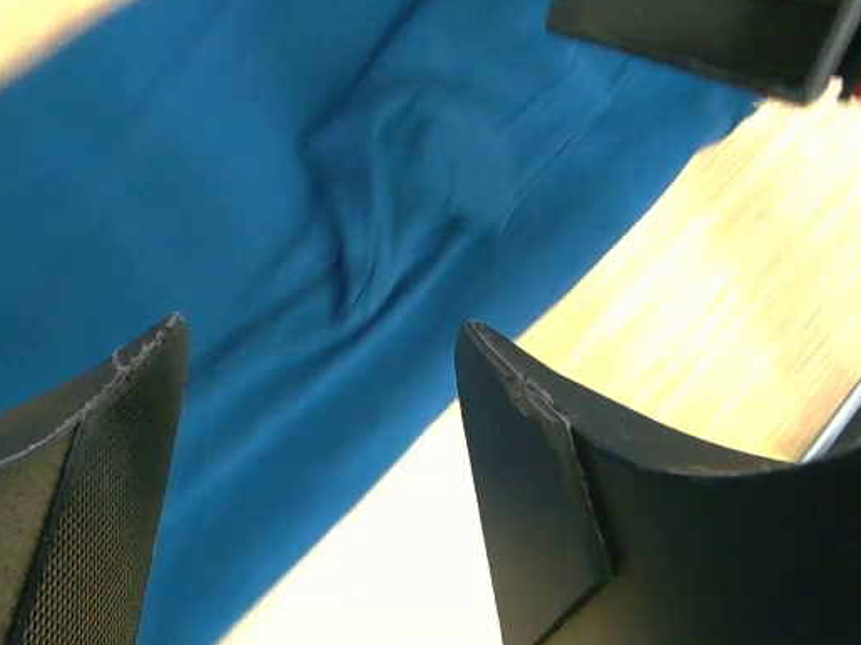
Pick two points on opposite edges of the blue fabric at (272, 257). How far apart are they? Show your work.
True span ≈ 19.1 cm
Edge pixels: (114, 16), (400, 452)
Span in pixels = sqrt((400 - 114)^2 + (452 - 16)^2) = 521 px
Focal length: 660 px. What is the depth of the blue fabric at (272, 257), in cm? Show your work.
Distance from the camera = focal length * true span / span in pixels = 660 * 19.1 / 521 = 24.2 cm
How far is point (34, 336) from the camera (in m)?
0.21
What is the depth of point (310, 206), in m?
0.25
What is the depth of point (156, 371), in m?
0.12
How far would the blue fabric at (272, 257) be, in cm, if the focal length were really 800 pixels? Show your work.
Distance from the camera = focal length * true span / span in pixels = 800 * 19.1 / 521 = 29.3 cm
